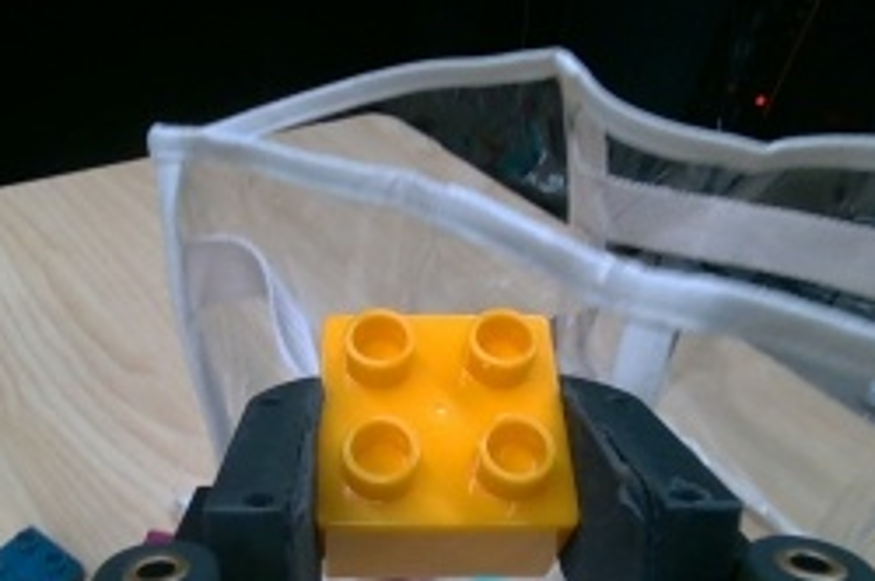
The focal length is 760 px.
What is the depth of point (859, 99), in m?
1.527
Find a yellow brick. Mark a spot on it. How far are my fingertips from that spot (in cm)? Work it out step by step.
Where the fingertips would meet: pixel (436, 429), depth: about 11.2 cm
Yellow brick: pixel (446, 502), depth: about 9.3 cm
Forward = object depth - fingertip depth = 9.3 - 11.2 = -1.9 cm
Right of the fingertips: about 0.0 cm
Down from the fingertips: about 0.8 cm
Total distance = sqrt(forward^2 + right^2 + down^2) = sqrt((-1.9)^2 + 0.0^2 + 0.8^2) = 2.1 cm
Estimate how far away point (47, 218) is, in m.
0.499
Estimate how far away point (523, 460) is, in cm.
9.5
